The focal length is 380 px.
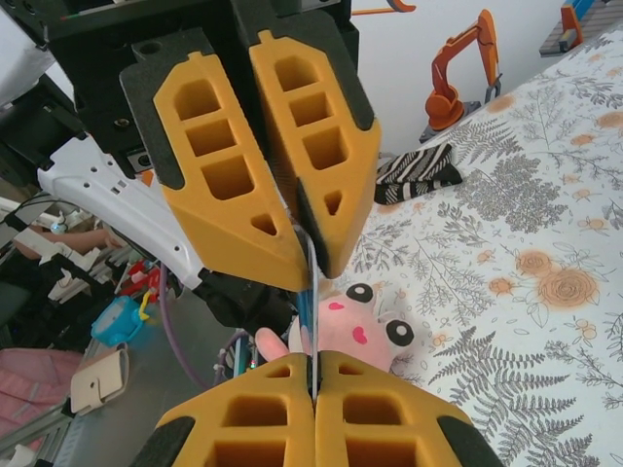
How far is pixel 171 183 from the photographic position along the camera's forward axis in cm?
9.0

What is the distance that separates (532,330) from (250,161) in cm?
33.4

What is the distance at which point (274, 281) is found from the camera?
0.10m

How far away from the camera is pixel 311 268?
0.09 meters

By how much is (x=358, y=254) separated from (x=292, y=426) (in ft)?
1.62

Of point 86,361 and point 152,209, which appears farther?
point 86,361

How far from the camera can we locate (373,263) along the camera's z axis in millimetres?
517

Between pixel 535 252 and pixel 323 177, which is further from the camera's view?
pixel 535 252

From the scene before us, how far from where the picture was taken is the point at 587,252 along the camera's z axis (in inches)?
13.93

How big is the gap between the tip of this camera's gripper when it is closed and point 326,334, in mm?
266

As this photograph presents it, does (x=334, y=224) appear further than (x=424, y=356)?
No

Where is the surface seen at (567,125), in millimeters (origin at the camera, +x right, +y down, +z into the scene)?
(324, -137, 484)

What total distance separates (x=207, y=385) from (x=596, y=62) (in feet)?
2.32

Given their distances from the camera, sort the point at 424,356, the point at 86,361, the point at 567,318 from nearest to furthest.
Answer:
1. the point at 567,318
2. the point at 424,356
3. the point at 86,361

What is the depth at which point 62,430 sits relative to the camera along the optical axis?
682mm

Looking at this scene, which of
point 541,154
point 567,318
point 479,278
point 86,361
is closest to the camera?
point 567,318

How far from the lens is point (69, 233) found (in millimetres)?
1251

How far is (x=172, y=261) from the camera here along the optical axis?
41.5 centimetres

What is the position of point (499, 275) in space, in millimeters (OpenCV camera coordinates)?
(192, 44, 391)

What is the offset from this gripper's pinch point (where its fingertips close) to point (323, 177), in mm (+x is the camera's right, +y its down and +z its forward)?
(2, -48, 2)

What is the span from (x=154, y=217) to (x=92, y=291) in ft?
2.97

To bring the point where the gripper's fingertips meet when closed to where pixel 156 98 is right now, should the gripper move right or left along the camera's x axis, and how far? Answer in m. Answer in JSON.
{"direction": "left", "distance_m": 0.040}

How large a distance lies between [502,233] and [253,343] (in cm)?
34.9

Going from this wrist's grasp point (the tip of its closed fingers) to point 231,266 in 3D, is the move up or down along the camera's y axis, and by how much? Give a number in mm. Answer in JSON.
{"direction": "up", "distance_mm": 25}

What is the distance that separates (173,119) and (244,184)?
0.02m

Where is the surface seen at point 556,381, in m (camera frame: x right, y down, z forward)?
(0.190, 0.116, 0.296)

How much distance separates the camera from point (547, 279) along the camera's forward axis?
1.173ft
